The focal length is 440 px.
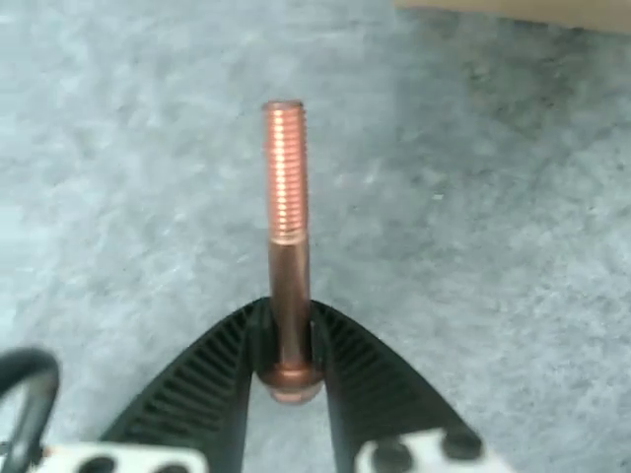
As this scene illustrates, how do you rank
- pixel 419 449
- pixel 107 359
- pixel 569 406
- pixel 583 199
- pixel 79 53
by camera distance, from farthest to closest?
1. pixel 569 406
2. pixel 107 359
3. pixel 583 199
4. pixel 79 53
5. pixel 419 449

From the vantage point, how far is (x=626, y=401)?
25.2cm

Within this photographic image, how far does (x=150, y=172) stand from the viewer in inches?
7.33

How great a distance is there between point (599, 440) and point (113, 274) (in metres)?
0.288

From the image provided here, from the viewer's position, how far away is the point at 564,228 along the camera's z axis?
206 mm

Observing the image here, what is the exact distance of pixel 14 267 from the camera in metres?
0.199

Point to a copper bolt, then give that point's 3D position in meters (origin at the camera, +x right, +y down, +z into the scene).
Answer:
(287, 218), at (-0.006, -0.004, 0.106)

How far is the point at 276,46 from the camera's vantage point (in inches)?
6.67

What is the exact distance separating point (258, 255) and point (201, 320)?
0.147 feet

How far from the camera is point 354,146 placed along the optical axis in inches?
7.31

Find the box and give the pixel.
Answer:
[513, 9]

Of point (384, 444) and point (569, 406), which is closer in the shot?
point (384, 444)

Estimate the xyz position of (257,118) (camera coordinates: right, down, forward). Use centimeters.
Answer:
(-2.3, -4.8, 17.9)

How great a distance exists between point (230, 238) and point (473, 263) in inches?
4.50

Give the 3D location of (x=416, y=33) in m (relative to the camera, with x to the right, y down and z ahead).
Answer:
(0.039, -0.077, 0.170)

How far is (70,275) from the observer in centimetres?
20.2

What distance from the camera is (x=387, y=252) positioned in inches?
8.12

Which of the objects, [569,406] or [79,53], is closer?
[79,53]

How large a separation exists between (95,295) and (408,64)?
0.171m
